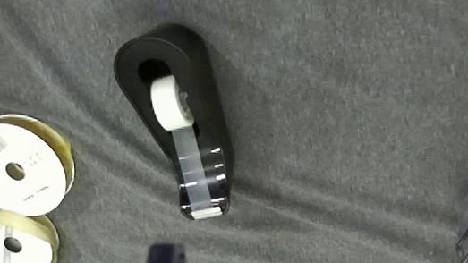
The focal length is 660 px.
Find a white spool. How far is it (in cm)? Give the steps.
Position in the image: (169, 100)
Edge pixels: (160, 77), (178, 129)
Size in pixels = √((178 - 160)² + (129 - 77)²) = 55 px
True size ≈ 4.3 cm
Depth = focal length × true size / size in pixels = 660 × 4.3 / 55 = 51.6 cm
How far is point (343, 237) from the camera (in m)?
0.617
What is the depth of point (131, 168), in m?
0.615
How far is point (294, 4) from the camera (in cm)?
50.8
